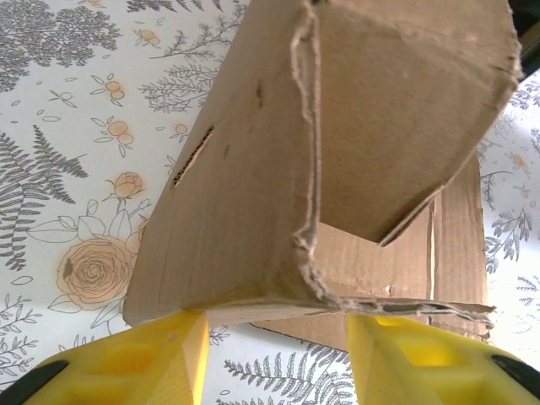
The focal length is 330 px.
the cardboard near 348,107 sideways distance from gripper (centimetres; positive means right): +1.4
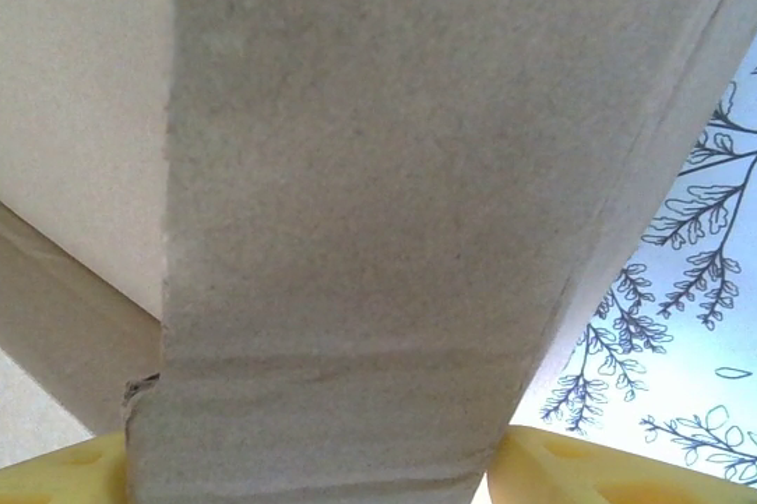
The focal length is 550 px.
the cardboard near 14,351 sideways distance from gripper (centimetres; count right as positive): -11.6
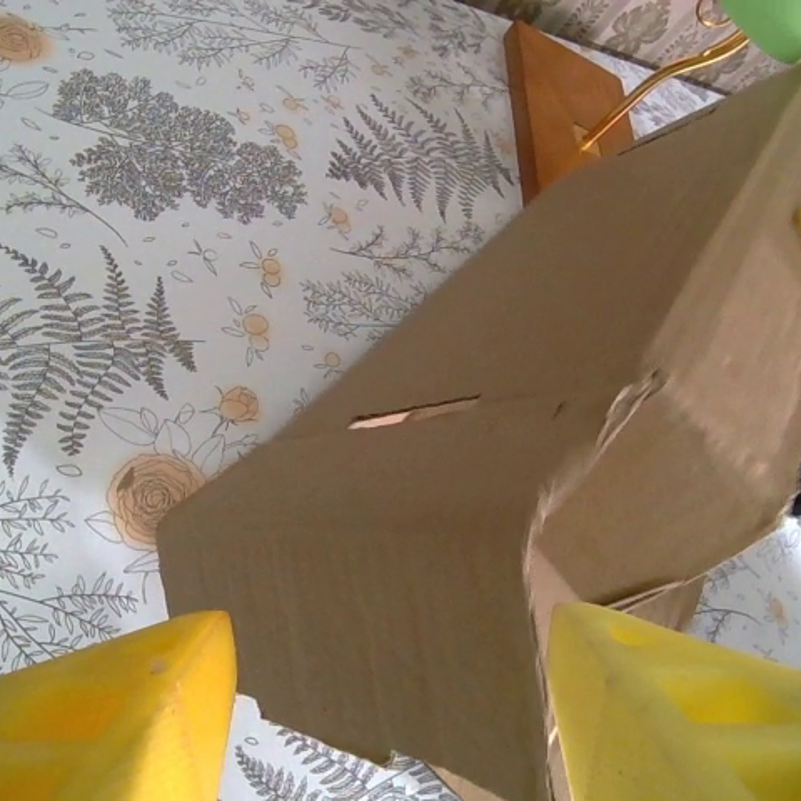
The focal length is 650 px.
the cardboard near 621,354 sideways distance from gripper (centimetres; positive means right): +5.5
